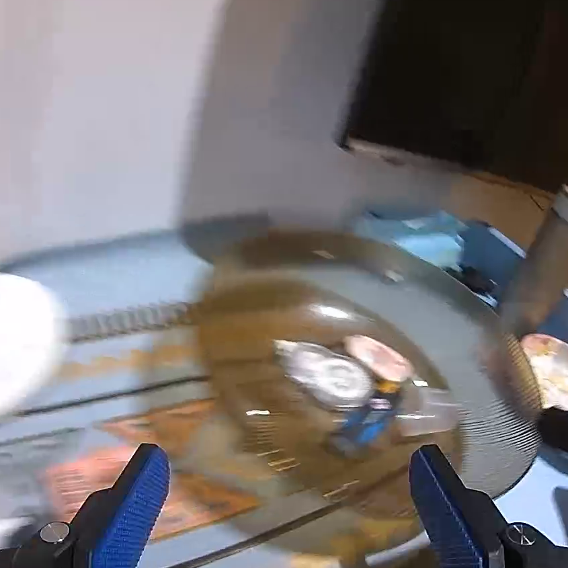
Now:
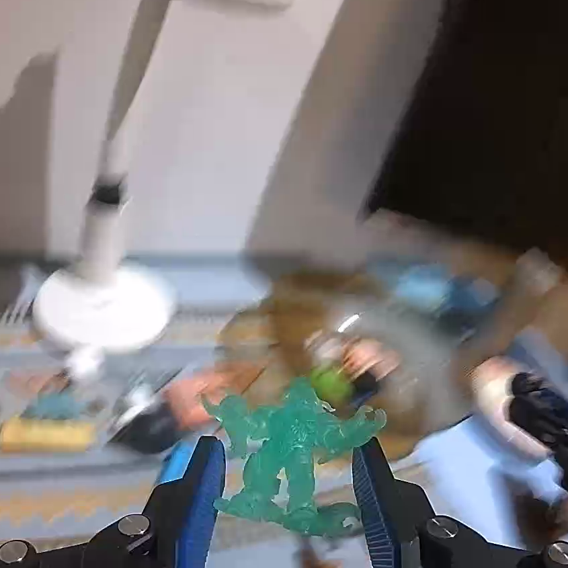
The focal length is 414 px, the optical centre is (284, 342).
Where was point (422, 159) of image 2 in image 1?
[420, 61]
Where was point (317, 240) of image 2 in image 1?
[279, 195]
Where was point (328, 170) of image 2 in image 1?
[281, 94]
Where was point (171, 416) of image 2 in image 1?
hidden
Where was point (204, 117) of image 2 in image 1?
[80, 42]
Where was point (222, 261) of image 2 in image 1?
[150, 242]
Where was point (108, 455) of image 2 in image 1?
out of view
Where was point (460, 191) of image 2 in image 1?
[474, 110]
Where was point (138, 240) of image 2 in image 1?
[23, 235]
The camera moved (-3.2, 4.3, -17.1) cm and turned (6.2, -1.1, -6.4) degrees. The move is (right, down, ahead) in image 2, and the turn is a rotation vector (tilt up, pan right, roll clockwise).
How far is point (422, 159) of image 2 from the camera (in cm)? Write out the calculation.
In image 1: (420, 61)
Lens distortion: too large to triangulate
Estimated depth ≈ 45.4 cm
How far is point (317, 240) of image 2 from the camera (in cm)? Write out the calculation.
In image 1: (279, 195)
Lens distortion: too large to triangulate
Estimated depth ≈ 61.6 cm
